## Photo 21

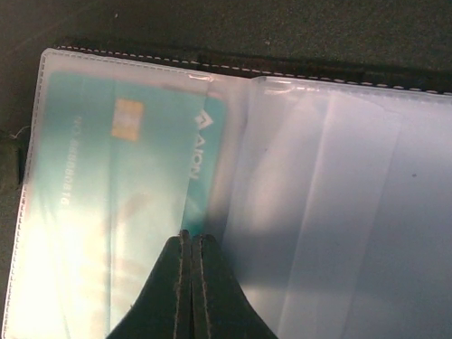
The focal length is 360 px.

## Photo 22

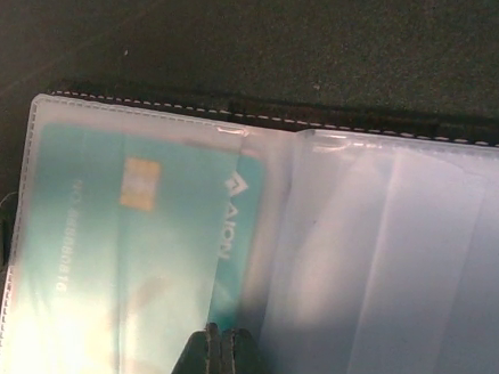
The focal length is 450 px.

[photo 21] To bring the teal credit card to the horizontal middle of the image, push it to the right.
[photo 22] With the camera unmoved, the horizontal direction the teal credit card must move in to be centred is right.
